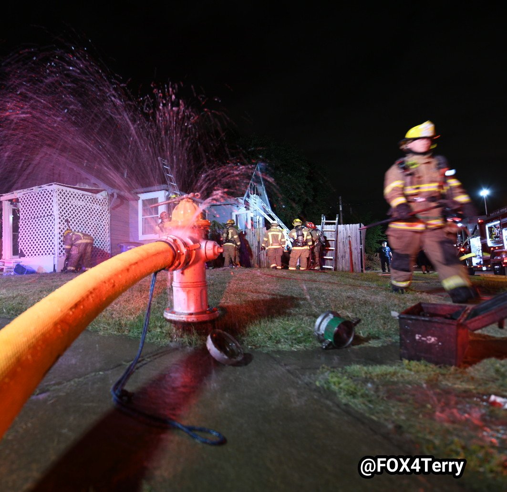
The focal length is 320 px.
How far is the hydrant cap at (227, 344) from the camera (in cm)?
275.8
